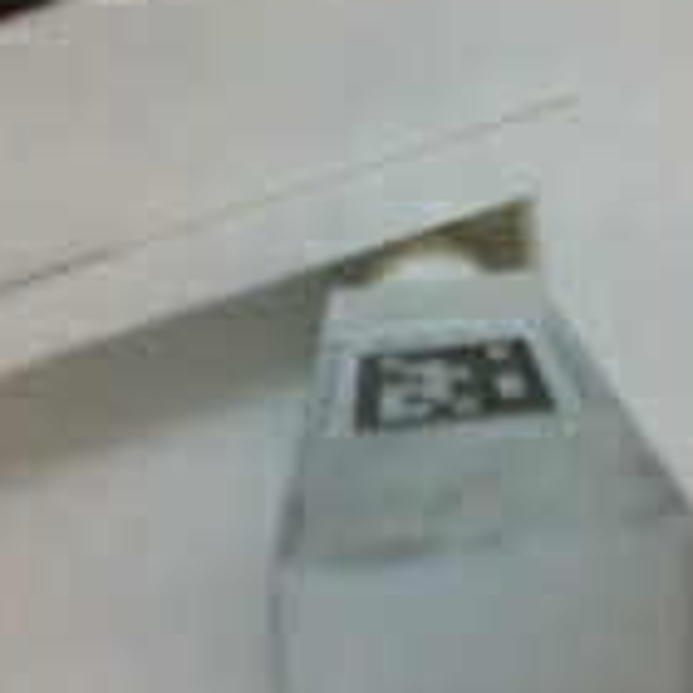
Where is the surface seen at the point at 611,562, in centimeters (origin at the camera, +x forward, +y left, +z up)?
(6.0, -2.1, -1.0)

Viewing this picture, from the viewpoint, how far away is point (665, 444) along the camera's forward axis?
0.112m

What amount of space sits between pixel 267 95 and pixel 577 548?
67 mm

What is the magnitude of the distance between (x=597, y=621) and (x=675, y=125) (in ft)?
0.201

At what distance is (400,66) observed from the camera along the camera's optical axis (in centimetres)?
11.1

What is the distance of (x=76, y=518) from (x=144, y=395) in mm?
19

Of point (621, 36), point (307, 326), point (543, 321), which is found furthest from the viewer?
point (307, 326)

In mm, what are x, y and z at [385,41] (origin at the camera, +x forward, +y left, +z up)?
(111, -6, 24)

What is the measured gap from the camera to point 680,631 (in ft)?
0.200

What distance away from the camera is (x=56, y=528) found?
6.04 inches

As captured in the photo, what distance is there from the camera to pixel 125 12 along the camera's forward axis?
0.114 metres

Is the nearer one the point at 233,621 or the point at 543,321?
the point at 543,321

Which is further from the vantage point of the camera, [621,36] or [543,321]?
[621,36]

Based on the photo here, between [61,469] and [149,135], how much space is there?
2.09 inches

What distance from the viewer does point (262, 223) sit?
0.115 metres

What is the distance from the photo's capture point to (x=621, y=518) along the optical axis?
60 millimetres

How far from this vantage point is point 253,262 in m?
0.116

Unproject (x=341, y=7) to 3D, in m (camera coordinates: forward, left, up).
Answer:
(0.111, 0.001, 0.027)

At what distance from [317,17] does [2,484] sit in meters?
0.084

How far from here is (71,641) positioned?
0.156 m

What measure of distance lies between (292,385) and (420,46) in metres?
0.049

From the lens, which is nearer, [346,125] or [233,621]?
[346,125]

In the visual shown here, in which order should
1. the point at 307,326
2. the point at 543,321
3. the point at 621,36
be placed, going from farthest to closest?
1. the point at 307,326
2. the point at 621,36
3. the point at 543,321
